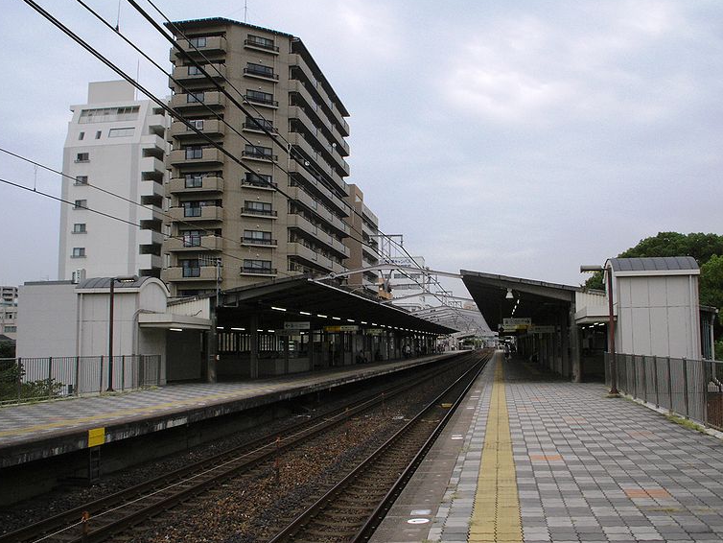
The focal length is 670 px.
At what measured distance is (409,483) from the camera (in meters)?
9.72

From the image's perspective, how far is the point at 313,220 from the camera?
60.6 metres

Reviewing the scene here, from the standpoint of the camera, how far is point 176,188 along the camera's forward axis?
51.9 m

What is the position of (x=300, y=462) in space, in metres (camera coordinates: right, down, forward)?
(-1.15, 3.62, 12.65)

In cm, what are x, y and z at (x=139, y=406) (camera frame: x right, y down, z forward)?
(-543, 330, 1630)

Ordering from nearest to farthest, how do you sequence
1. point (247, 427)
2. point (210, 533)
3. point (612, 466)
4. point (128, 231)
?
point (210, 533) → point (612, 466) → point (247, 427) → point (128, 231)

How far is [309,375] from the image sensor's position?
32.9 metres

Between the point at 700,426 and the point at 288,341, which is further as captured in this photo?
the point at 288,341

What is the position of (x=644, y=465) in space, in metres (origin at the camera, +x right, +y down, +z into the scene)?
(3.87, 2.65, 9.16)

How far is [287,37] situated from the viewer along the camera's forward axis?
56095 mm

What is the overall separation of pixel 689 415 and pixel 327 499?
26.4 ft

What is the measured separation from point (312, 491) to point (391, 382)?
30.9m

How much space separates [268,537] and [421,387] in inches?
1091

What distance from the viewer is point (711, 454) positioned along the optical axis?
9.76 meters

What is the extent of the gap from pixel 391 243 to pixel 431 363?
64.6ft

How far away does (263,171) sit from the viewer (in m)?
53.9

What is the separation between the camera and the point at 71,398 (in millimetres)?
18649

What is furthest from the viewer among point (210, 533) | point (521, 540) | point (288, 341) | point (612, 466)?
point (288, 341)

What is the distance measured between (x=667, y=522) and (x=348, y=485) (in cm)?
507

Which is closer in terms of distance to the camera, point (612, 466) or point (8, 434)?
point (612, 466)

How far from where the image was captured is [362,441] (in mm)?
15546

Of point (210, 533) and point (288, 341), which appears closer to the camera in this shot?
point (210, 533)

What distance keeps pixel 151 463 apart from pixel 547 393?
1417cm
